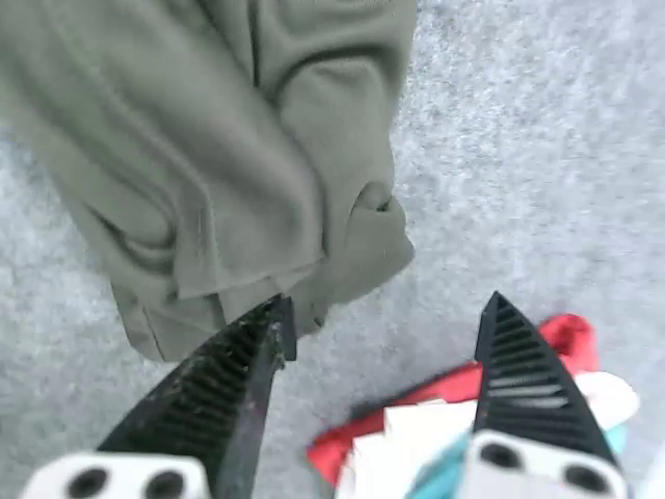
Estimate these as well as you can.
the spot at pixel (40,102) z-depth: 0.145 m
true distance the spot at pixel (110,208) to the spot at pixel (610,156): 0.234 m
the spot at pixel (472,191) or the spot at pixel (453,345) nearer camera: the spot at pixel (472,191)
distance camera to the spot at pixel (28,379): 0.199 m
